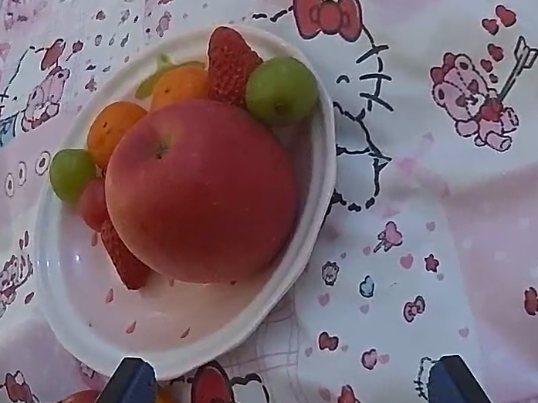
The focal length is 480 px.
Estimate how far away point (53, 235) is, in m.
0.274
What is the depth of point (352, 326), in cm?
18.3
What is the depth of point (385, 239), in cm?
19.0
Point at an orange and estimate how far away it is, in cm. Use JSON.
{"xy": [115, 120], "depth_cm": 25.5}
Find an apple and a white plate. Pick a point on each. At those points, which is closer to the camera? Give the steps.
Apple: at (201, 186), depth ≈ 17.6 cm
White plate: at (175, 326), depth ≈ 23.0 cm
Compare the depths: 17.6 < 23.0
Closer to the camera: apple
